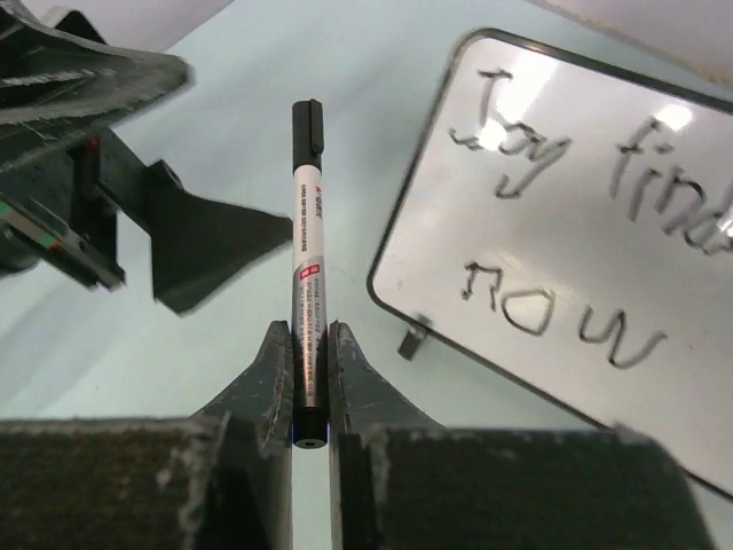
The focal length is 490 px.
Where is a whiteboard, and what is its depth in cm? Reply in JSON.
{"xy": [586, 252], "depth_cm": 31.0}
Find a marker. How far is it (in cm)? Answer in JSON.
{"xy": [310, 406], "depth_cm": 8.4}
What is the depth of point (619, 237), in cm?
29.8
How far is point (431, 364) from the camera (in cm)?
39.4
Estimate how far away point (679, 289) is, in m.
0.29
